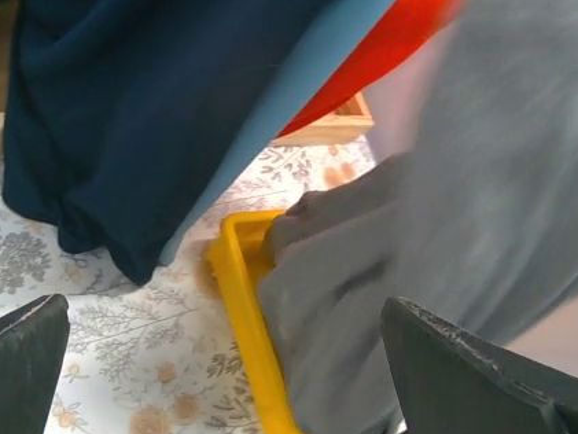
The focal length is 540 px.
Q: I wonder if point x=55, y=263 is further away from the camera than point x=551, y=379.
A: yes
Q: How far is point x=32, y=87 from where the picture was taken? No need to be exact. Reply in plain English.
A: The depth is 0.44m.
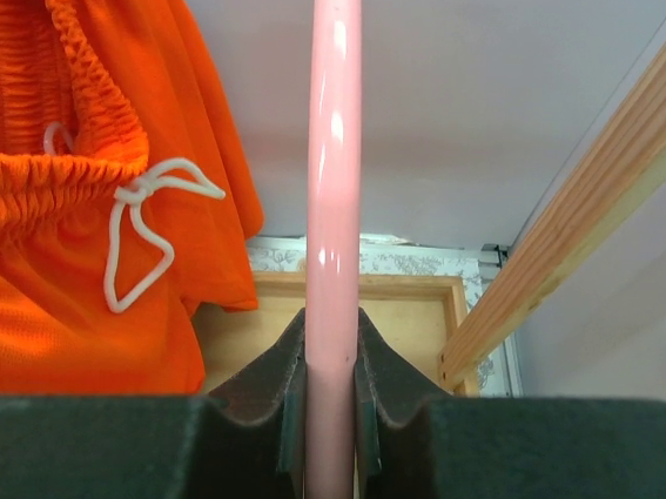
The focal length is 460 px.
Q: I wonder if point x=409, y=258 is further away from the camera than point x=639, y=102.
A: yes
Q: How far is point x=64, y=63 from where the picture was taken? No need to be exact. Reply in plain English.
A: The depth is 0.26m.
